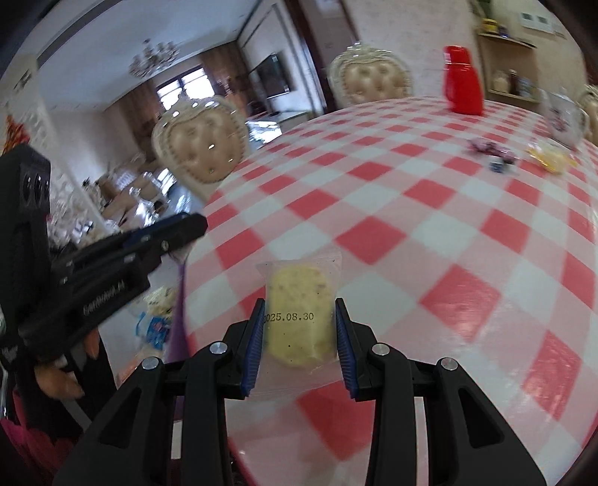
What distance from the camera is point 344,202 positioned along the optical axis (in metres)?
0.284

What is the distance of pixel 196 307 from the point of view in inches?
8.84

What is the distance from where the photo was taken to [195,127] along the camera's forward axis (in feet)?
3.110

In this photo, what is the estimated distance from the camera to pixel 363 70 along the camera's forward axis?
1029 mm

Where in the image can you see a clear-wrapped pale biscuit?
[299,314]

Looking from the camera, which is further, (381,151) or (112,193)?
(112,193)

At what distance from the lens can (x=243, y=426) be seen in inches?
4.80

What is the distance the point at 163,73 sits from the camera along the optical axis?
3.253 m

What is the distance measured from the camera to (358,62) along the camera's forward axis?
1.019m

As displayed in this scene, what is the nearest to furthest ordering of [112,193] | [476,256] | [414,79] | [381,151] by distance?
[476,256], [381,151], [414,79], [112,193]

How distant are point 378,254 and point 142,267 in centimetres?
18.7

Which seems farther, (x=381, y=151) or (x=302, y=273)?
(x=381, y=151)

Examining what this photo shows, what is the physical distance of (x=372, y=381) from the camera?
6.3 cm

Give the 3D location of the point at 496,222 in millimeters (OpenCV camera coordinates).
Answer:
(212, -28, 181)

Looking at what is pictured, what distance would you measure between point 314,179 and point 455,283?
0.269 meters

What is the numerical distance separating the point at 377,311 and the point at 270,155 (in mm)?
487

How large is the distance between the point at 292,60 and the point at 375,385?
3349mm

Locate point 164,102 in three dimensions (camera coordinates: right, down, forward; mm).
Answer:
(-2966, -3177, 3639)
